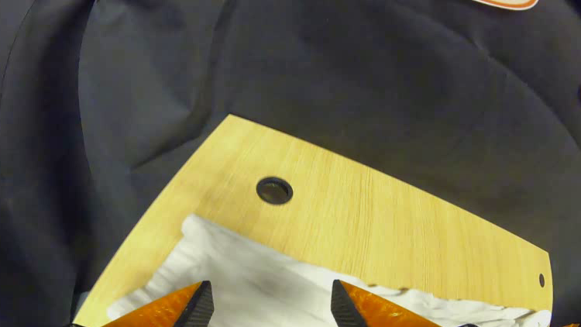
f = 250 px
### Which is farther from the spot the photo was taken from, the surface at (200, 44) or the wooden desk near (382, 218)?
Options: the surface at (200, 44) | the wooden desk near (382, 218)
the wooden desk near (382, 218)

